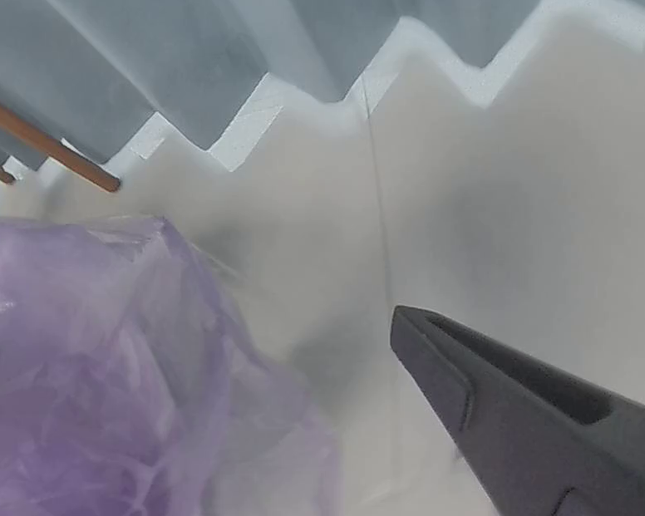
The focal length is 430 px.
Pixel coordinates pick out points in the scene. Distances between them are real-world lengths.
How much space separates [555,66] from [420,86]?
0.156m

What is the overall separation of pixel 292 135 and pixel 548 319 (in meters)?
0.352

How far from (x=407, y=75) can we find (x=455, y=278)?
24.6 cm

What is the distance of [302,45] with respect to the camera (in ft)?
1.322

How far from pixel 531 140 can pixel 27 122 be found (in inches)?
23.76

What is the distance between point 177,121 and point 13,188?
0.523 meters

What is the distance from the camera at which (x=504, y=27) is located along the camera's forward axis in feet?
1.304

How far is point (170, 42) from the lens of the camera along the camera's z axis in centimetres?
40.1

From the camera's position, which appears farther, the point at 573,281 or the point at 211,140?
the point at 211,140

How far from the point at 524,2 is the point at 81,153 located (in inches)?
23.77

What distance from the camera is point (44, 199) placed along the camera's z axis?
0.687 m

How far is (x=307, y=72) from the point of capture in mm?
464

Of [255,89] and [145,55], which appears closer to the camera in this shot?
[145,55]

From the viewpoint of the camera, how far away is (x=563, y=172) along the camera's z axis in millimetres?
417

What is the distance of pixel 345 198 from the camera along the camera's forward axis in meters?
0.494

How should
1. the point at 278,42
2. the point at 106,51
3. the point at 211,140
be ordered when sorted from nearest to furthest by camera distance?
the point at 106,51
the point at 278,42
the point at 211,140

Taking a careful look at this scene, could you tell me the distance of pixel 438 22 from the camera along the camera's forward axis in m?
0.463

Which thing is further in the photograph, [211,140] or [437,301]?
[211,140]

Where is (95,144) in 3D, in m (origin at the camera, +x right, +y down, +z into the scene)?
(-0.335, -0.157, 0.565)

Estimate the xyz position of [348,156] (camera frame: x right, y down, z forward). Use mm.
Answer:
(33, -115, 505)

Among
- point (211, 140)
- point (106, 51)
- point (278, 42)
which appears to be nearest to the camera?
point (106, 51)

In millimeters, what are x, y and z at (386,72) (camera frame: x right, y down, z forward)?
(87, -222, 512)

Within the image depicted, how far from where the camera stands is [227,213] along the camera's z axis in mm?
544
